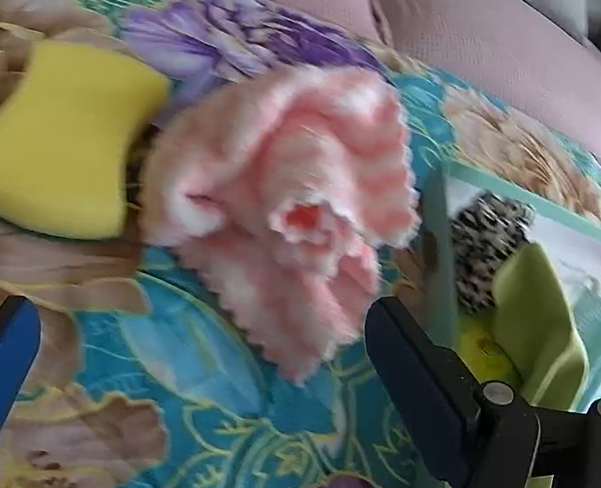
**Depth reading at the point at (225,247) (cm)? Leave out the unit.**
18.7

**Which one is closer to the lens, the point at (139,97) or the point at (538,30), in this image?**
point at (139,97)

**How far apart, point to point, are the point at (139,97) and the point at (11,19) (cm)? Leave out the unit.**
13.1

